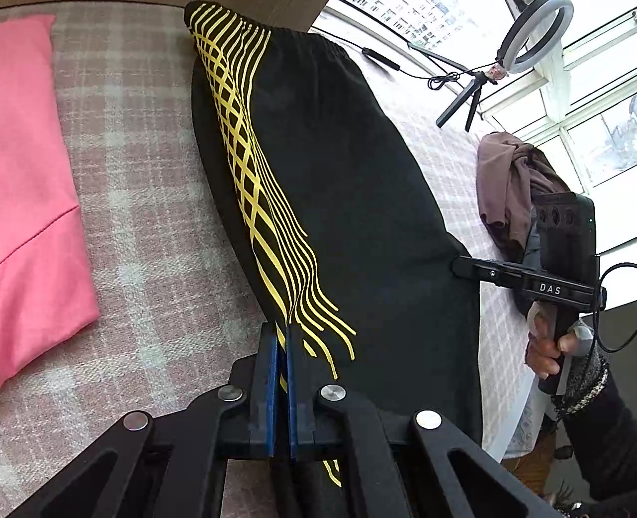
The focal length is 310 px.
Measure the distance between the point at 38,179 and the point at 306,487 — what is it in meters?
0.191

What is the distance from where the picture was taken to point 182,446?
5.1 centimetres

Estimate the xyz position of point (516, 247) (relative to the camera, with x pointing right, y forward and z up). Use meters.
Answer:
(0.375, 0.487, 0.019)

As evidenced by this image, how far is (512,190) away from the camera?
1.707ft

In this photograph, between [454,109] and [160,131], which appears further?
[454,109]

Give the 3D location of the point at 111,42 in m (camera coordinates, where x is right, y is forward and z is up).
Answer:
(-0.145, 0.141, 0.159)

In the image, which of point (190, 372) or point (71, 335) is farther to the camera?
point (190, 372)

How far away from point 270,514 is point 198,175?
0.679 ft

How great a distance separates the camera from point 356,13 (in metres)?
0.445

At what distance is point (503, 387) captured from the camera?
0.398 metres

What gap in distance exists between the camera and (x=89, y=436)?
0.294 ft

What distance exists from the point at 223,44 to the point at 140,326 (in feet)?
0.560

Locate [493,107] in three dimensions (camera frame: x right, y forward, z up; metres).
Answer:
(0.693, 0.935, 0.569)

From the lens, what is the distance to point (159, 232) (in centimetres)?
14.1

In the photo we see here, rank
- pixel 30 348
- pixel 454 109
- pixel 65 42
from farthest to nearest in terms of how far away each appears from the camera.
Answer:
pixel 454 109, pixel 65 42, pixel 30 348

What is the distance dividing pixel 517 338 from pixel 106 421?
0.639m

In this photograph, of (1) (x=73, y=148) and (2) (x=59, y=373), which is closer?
(2) (x=59, y=373)

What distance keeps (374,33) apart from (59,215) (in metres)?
0.612

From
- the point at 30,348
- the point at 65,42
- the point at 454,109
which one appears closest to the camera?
the point at 30,348

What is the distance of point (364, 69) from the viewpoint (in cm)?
37.9

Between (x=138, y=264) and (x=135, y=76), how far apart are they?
13.2 centimetres

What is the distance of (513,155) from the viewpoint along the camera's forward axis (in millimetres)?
553

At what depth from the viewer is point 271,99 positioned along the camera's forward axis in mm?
174
